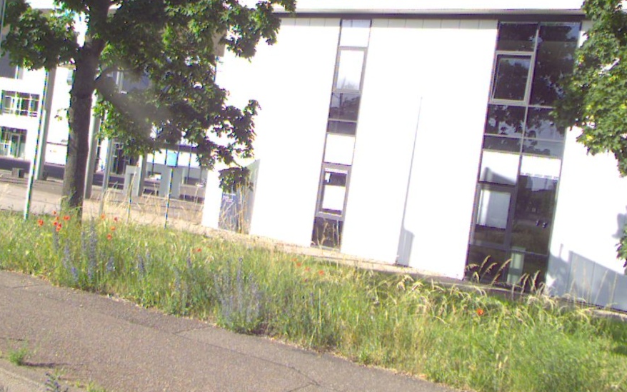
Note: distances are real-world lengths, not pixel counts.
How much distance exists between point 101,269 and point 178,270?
53.7 inches

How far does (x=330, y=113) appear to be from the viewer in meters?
24.0

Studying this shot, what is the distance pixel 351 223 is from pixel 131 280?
15641 millimetres

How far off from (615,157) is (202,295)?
199 inches

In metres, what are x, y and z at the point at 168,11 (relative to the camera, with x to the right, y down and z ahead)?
(-2.56, -3.11, 12.27)

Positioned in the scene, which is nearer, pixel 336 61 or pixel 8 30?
pixel 8 30

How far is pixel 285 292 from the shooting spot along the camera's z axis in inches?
289

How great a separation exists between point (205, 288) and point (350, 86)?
16580mm

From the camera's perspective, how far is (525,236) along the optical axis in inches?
1085

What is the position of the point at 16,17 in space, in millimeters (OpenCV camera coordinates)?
(-5575, -3222, 13021)

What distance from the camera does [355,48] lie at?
23581mm

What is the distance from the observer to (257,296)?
7060mm

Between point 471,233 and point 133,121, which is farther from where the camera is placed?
point 471,233

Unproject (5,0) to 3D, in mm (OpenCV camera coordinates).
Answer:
(-4779, -2914, 10737)

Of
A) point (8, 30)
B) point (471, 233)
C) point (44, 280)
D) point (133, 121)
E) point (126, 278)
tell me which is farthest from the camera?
point (471, 233)

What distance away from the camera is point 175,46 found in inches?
560

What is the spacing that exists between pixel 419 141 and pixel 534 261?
497 centimetres

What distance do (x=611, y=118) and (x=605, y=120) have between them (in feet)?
0.23

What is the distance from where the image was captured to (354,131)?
2378 cm

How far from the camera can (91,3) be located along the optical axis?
12868 mm

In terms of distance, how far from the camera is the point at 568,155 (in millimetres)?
20131

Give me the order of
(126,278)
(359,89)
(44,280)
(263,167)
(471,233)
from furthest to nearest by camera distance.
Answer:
1. (263,167)
2. (359,89)
3. (471,233)
4. (44,280)
5. (126,278)

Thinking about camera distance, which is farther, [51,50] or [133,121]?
[133,121]
